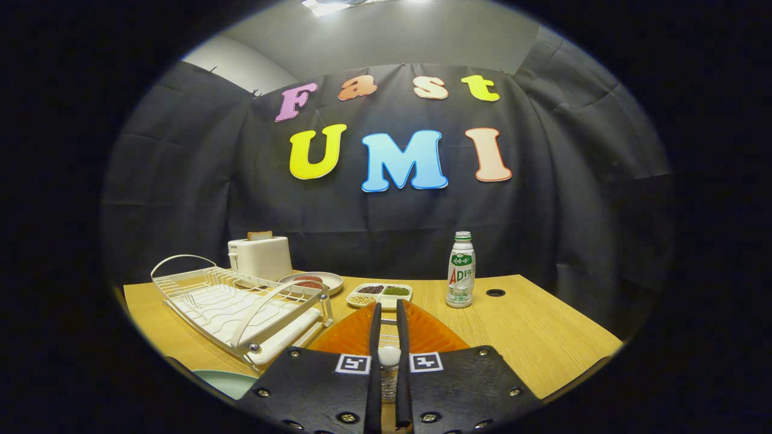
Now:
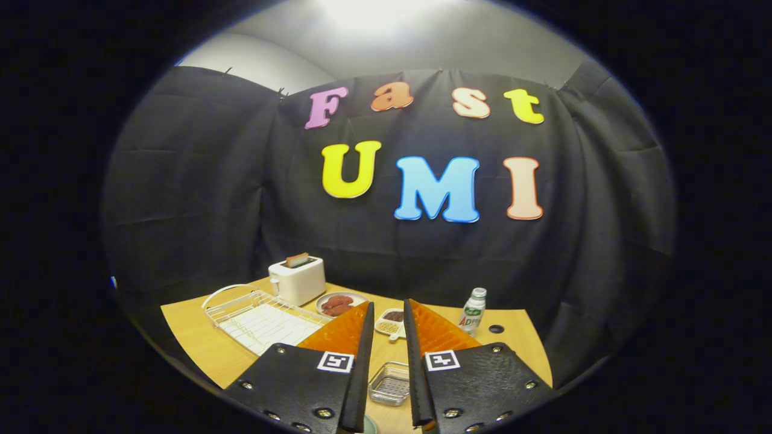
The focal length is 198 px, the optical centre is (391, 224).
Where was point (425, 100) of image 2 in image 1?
[388, 88]
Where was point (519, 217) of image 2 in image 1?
[489, 180]
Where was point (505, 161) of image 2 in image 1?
[467, 132]
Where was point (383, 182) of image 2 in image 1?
[349, 160]
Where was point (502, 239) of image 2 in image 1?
[476, 203]
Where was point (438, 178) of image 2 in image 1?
[403, 150]
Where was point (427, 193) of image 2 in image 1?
[393, 164]
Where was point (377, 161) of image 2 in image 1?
[343, 141]
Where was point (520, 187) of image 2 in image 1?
[484, 153]
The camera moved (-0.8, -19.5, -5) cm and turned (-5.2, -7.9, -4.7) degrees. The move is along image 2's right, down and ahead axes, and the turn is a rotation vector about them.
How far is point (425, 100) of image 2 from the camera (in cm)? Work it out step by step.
Same point in image 1: (388, 88)
Lens distortion: too large to triangulate
Estimated depth ≈ 74.6 cm
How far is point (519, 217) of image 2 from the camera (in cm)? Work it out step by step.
Same point in image 1: (489, 180)
Lens distortion: too large to triangulate
Estimated depth ≈ 68.3 cm
